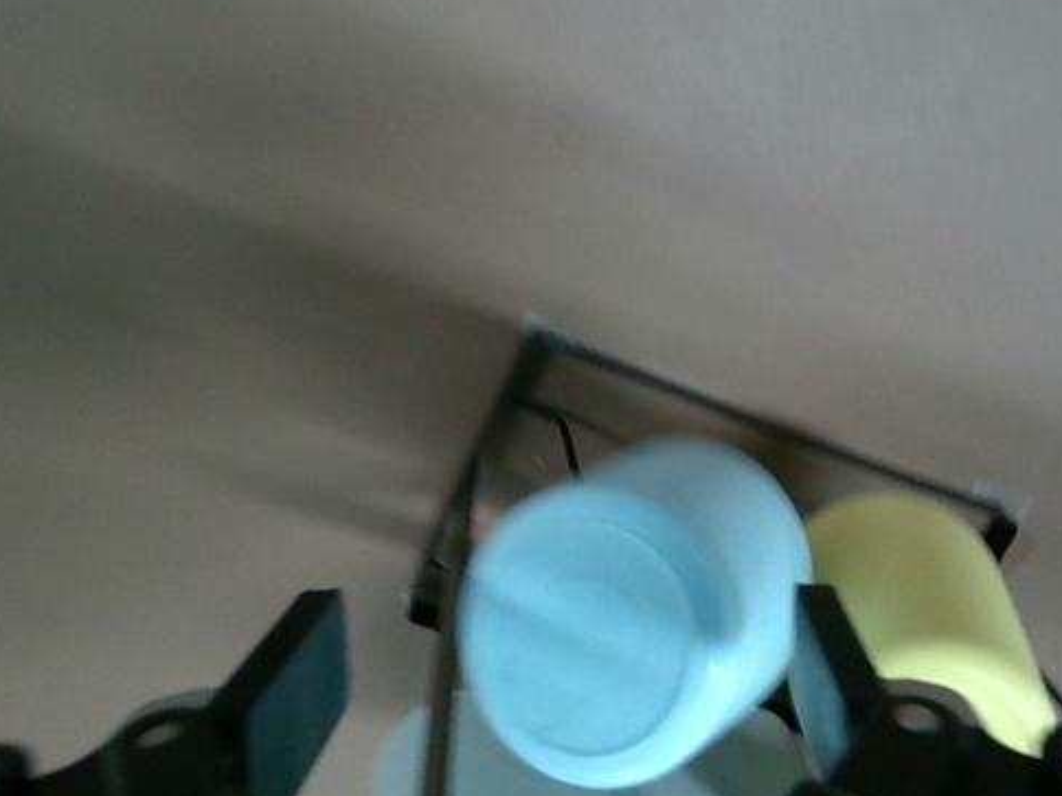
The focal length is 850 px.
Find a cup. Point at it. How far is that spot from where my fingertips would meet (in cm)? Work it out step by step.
Where the fingertips would meet: pixel (572, 611), depth ≈ 16.4 cm
Cup: pixel (626, 608), depth ≈ 18.7 cm
Ahead = object depth - fingertip depth = 18.7 - 16.4 = 2.3 cm
Right of the fingertips ≈ 1.1 cm
Down from the fingertips ≈ 0.8 cm
Distance = sqrt(ahead^2 + right^2 + down^2) = sqrt(2.3^2 + 1.1^2 + 0.8^2) = 2.7 cm
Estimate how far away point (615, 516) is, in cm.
19.2
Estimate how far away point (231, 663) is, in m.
0.351
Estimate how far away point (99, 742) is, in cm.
35.4
